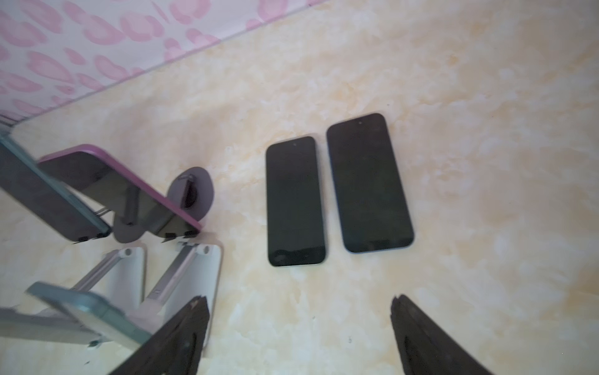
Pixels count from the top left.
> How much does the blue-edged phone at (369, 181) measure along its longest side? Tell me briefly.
5.7 inches end to end.
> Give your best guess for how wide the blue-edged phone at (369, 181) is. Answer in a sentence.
It measures about 2.8 inches.
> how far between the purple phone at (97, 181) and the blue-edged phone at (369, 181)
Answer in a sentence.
It's about 10.6 inches.
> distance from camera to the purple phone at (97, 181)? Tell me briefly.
Roughly 7.6 inches from the viewpoint.
